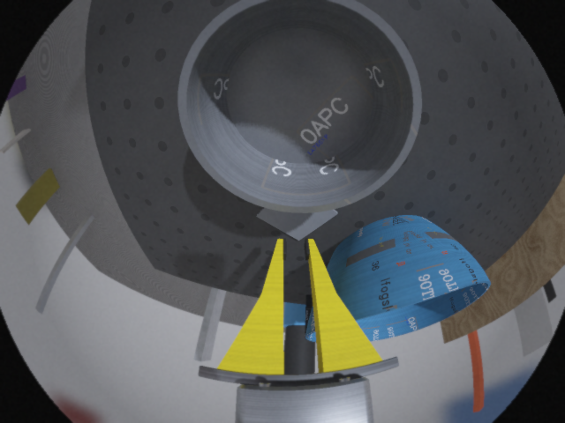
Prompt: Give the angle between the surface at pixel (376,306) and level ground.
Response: 83°

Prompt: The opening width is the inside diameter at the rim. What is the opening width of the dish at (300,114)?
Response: 9.4 cm

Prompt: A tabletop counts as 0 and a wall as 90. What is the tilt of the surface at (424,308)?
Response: 75°

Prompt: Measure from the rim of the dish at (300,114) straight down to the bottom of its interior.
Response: 3.7 cm

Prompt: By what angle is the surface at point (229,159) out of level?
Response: 84°

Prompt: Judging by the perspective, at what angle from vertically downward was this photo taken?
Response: 44°

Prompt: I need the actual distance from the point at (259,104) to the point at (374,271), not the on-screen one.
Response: 12.4 cm

